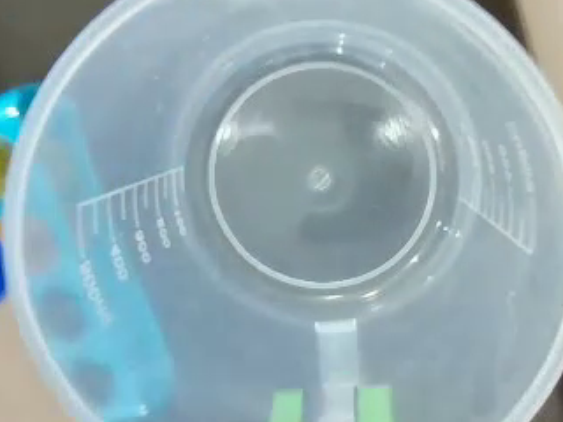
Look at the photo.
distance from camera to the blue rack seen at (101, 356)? 11.5 centimeters.
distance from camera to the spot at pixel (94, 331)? 11.7 centimeters.
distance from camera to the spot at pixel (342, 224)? 19.5 centimeters.
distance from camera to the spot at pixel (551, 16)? 30.4 centimeters.
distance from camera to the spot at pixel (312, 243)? 19.7 centimeters.
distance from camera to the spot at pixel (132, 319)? 13.1 centimeters.
